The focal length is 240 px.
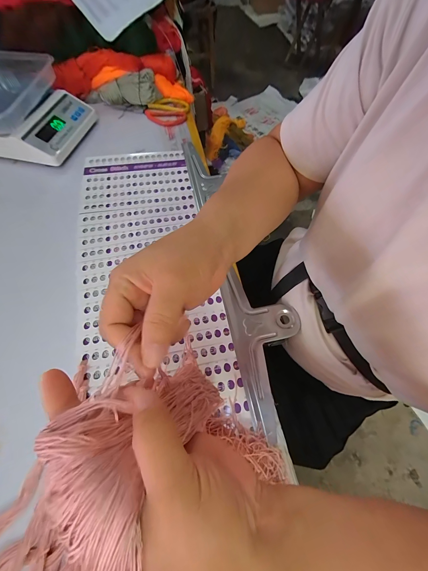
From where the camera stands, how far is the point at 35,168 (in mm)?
510

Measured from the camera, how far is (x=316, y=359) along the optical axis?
35.6 centimetres

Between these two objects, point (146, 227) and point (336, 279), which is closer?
point (336, 279)

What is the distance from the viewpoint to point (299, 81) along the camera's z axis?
5.645 feet

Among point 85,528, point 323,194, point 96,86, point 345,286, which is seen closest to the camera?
point 85,528

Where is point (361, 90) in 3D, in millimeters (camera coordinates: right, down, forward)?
(126, -166, 203)

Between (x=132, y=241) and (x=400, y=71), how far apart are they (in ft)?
1.28

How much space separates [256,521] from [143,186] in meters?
0.52

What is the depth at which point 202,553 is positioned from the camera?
109 millimetres

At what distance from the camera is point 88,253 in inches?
16.52

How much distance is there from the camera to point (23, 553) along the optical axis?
25.1 cm

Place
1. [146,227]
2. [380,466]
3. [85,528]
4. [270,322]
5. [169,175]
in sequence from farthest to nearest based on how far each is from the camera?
[380,466]
[169,175]
[146,227]
[270,322]
[85,528]

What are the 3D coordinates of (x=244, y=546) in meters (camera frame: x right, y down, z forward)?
(0.015, 0.126, 0.118)

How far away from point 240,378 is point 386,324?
0.19 meters

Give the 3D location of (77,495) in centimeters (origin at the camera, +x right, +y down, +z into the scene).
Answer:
(-6.5, 10.0, 11.6)

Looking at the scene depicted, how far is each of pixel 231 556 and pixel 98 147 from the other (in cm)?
66.1

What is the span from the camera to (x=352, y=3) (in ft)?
5.35

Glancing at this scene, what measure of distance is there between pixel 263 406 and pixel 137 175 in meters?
0.49

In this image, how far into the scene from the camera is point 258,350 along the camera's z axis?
0.35 meters

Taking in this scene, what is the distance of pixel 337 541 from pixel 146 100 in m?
0.80

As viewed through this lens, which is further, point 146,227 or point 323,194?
point 146,227

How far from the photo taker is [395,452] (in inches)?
31.40

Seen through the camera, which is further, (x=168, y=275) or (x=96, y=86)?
(x=96, y=86)
